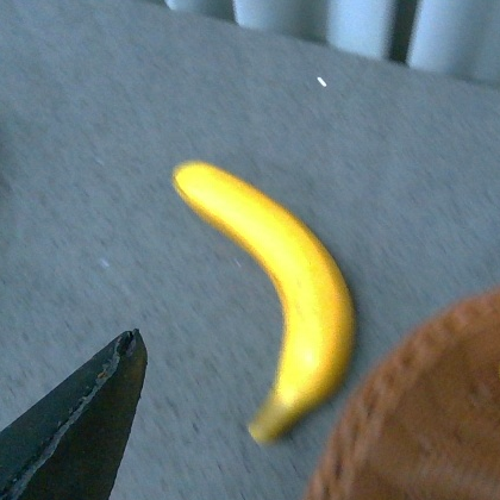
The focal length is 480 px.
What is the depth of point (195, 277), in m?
0.311
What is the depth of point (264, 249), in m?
0.279
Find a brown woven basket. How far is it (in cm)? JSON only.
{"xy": [432, 436], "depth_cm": 23.9}
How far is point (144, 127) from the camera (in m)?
0.387
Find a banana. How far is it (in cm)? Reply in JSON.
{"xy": [302, 272], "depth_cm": 26.4}
